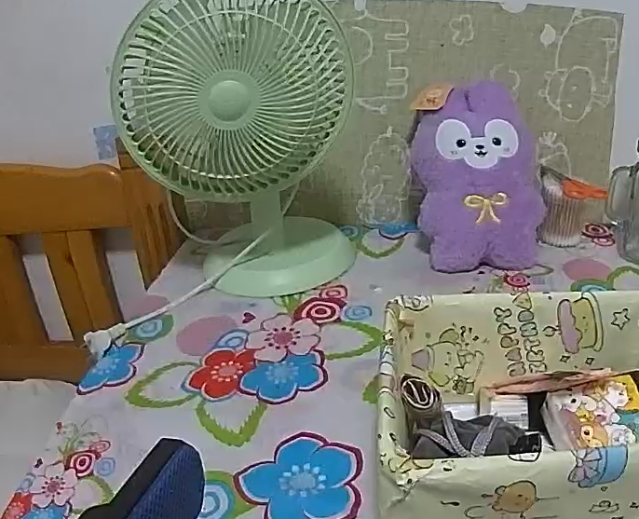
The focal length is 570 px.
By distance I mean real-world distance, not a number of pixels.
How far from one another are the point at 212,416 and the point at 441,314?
0.637ft

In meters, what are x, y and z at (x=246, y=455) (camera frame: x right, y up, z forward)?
(-0.055, -0.136, 0.387)

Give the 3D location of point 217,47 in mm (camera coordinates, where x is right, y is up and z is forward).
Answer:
(-90, 175, 452)

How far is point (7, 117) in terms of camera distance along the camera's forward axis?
733mm

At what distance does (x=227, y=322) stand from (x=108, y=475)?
0.210 metres

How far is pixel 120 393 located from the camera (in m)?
0.461

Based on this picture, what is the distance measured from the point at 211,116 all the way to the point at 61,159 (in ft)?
1.310

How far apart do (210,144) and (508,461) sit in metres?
0.361

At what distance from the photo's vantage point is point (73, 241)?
0.772 m

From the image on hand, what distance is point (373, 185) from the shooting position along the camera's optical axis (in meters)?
0.721

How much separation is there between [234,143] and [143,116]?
0.089 meters

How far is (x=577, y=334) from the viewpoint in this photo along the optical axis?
0.358m

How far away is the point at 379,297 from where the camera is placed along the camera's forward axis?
22.46 inches

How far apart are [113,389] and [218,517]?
0.180 m

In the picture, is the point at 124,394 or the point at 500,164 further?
the point at 500,164

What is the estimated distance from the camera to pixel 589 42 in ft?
1.977

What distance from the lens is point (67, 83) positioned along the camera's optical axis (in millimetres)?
705

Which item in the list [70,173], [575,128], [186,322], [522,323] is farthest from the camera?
[70,173]

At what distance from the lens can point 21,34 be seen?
2.234ft

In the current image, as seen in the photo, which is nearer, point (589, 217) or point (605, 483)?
point (605, 483)

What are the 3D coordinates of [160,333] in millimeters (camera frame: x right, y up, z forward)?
(-156, -69, 541)

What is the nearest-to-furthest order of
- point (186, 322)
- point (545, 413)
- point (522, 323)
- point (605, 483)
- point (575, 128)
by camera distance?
point (605, 483) → point (545, 413) → point (522, 323) → point (186, 322) → point (575, 128)

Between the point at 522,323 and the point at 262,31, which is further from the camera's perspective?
the point at 262,31
